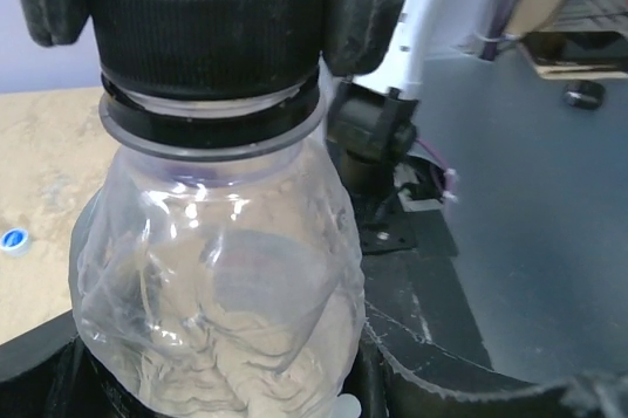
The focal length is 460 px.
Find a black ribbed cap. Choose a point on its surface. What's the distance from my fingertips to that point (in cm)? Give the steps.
Where the fingertips would meet: pixel (235, 284), depth ≈ 14.8 cm
Black ribbed cap: pixel (202, 18), depth ≈ 5.2 cm
Ahead = object depth - fingertip depth = 5.2 - 14.8 = -9.6 cm
Right of the fingertips ≈ 0.1 cm
Down from the fingertips ≈ -4.6 cm
Distance = sqrt(ahead^2 + right^2 + down^2) = sqrt((-9.6)^2 + 0.1^2 + (-4.6)^2) = 10.6 cm
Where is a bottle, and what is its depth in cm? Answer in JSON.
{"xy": [218, 293], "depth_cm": 6.8}
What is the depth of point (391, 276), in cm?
47.1
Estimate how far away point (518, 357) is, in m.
0.409
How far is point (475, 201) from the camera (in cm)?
52.7
